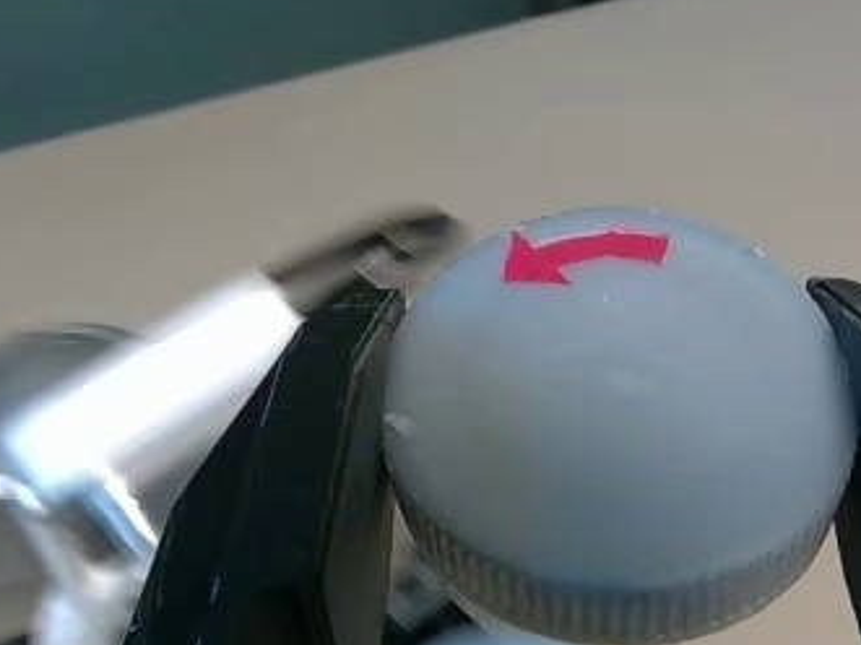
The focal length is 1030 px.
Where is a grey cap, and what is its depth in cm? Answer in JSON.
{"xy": [617, 420], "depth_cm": 10.3}
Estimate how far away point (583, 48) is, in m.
0.850
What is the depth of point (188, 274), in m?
0.588
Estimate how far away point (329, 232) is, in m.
0.623
